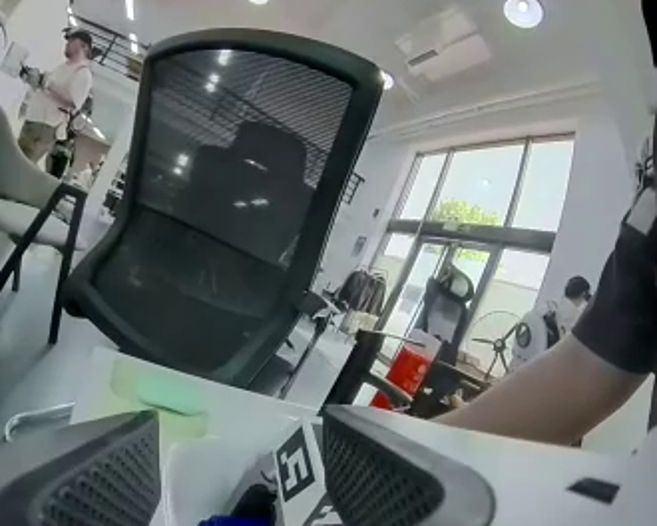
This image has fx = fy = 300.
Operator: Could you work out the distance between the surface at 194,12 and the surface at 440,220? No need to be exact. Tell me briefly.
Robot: roughly 6.4 meters
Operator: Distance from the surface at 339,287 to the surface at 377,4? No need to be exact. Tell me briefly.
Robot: About 5.5 meters.
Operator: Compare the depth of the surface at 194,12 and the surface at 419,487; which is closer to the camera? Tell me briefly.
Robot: The surface at 419,487 is closer to the camera.
